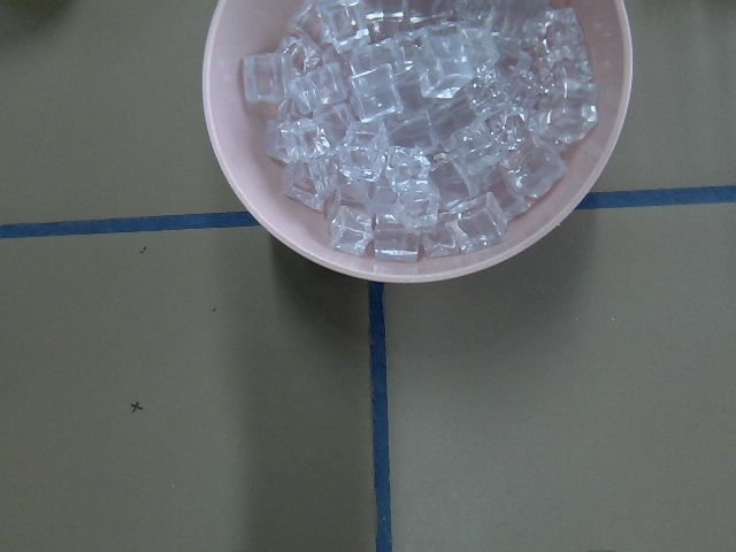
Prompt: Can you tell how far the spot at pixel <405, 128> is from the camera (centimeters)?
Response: 28.4 centimeters

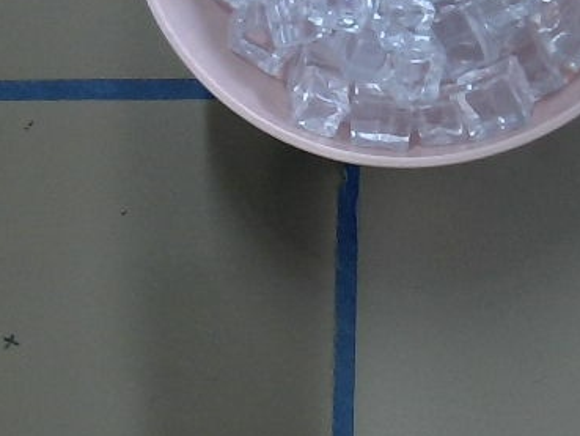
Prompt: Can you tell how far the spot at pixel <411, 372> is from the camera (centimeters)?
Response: 33.8 centimeters

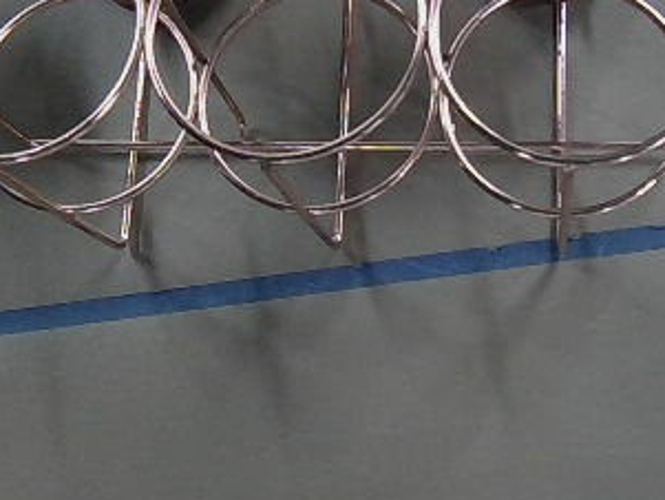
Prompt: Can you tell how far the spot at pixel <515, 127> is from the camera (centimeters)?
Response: 41.0 centimeters

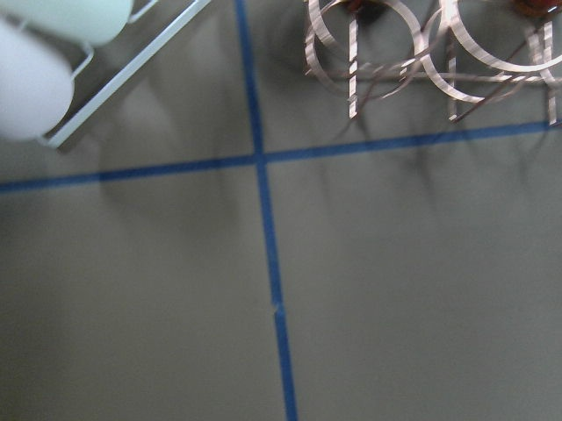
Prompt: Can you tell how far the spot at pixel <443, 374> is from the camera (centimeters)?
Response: 35.3 centimeters

